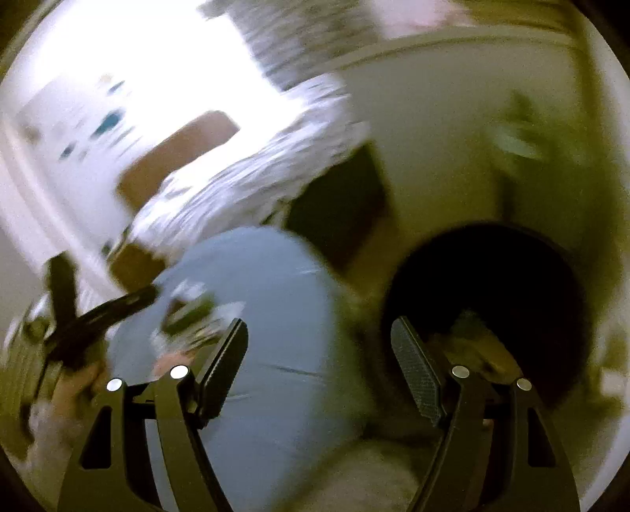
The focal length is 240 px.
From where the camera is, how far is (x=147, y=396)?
0.198ft

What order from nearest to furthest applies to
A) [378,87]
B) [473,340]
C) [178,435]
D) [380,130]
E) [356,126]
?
[178,435] → [473,340] → [378,87] → [380,130] → [356,126]

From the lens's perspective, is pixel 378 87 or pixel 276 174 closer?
pixel 378 87

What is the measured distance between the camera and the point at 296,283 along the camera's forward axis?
0.881 feet

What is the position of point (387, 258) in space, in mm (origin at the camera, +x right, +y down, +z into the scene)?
(275, -19, 939)

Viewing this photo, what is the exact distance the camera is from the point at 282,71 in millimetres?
1625

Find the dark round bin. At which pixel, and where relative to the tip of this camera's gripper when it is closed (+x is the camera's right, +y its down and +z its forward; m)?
(492, 284), offset (0.273, -0.004, 0.180)

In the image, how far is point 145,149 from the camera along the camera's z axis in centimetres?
189.5

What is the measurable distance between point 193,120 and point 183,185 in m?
0.955

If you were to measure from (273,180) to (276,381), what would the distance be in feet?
2.335

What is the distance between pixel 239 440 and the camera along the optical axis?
0.165m

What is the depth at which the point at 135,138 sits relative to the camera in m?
1.765

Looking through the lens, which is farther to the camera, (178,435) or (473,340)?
(473,340)

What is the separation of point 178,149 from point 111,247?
124.6 cm

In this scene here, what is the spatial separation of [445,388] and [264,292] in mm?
242

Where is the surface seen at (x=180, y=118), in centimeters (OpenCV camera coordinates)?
(-153.6, -161.7, 205.2)

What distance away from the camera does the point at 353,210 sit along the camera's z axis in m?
0.971

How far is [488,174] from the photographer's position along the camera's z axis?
42.5cm
